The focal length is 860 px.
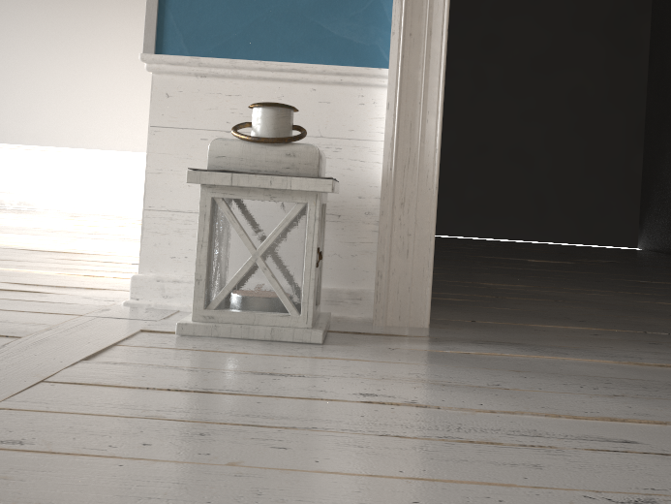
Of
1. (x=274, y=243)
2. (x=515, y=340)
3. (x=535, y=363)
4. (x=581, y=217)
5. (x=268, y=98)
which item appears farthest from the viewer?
(x=581, y=217)

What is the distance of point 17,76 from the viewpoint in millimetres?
8163

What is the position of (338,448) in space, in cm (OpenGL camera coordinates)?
(0, -23, -101)

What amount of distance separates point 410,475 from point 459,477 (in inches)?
2.1

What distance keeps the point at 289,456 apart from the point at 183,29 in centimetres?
133

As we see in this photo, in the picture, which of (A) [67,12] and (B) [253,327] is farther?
(A) [67,12]

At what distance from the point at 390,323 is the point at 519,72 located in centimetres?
634

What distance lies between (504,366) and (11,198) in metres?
7.49

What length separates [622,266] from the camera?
16.2ft

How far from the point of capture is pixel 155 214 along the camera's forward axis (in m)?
2.05

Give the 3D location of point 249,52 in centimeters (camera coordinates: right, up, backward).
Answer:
(-20, 47, -201)

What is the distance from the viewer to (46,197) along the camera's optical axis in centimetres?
821

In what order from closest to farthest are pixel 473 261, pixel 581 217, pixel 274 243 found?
pixel 274 243 → pixel 473 261 → pixel 581 217

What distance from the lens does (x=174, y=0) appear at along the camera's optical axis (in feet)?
6.62

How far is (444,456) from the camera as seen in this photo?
39.3 inches

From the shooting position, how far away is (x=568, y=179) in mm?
7871

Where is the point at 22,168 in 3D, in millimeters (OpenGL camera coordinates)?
(-2937, 795, -8204)

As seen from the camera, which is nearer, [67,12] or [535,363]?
[535,363]

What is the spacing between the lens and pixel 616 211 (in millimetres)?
7856

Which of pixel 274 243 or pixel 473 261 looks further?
pixel 473 261

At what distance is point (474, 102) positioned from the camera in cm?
789

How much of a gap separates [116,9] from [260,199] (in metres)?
7.00

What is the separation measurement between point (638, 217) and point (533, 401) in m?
7.05
